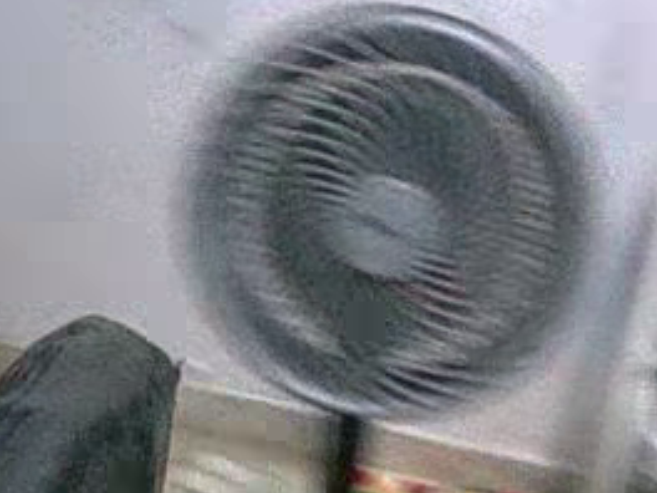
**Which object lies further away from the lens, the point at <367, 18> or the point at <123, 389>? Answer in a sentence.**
That would be the point at <367, 18>.

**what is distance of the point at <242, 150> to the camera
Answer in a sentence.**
The depth is 641 mm.

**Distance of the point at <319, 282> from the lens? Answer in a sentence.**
It's 652 mm away.

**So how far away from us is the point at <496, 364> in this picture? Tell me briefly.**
Maybe 645 mm.

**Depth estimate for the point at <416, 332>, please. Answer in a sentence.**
That's 650 mm.

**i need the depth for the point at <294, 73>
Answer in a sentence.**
That's 628 mm.

